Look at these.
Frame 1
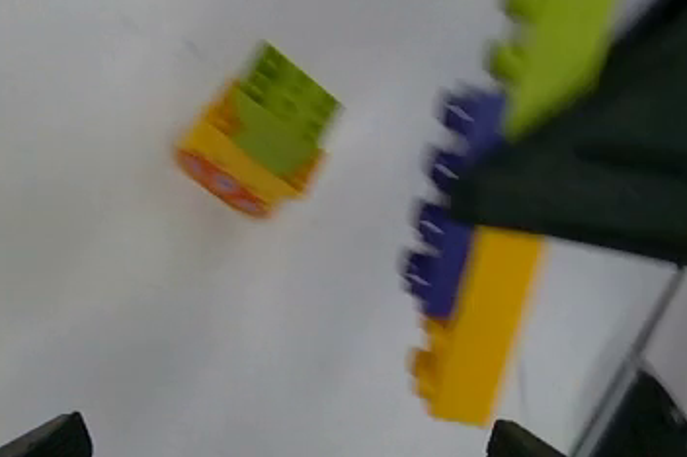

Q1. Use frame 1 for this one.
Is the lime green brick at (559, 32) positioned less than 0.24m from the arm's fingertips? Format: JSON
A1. {"value": true}

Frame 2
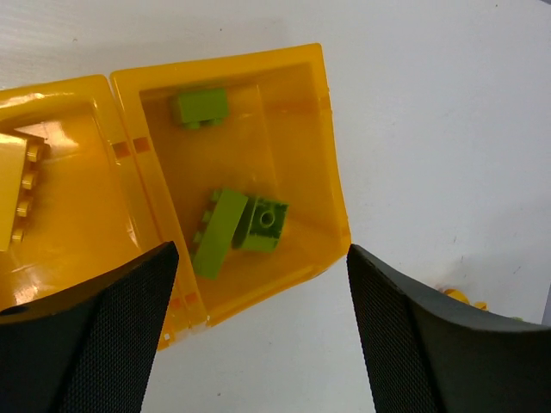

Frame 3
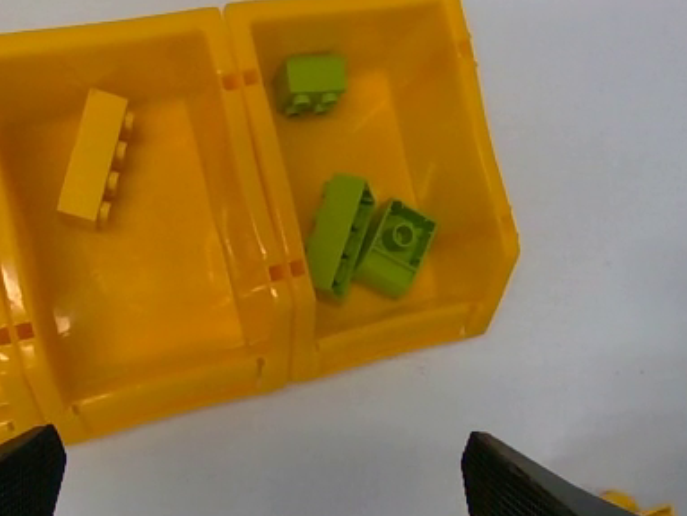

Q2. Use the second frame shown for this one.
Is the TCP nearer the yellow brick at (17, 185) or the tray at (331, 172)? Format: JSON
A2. {"value": "tray"}

